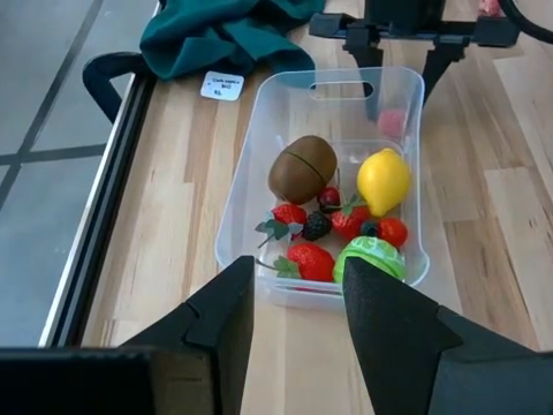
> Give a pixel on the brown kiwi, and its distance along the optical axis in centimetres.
(302, 170), 31.8 cm
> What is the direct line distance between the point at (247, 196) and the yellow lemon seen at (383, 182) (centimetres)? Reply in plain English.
The distance is about 12.7 cm.
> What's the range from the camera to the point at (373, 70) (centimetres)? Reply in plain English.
Somewhere near 32.4 cm.
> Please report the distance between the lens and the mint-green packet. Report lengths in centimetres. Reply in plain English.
I don't see the mint-green packet anywhere in the frame.
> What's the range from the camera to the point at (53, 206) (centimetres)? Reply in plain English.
Looks like 164.8 cm.
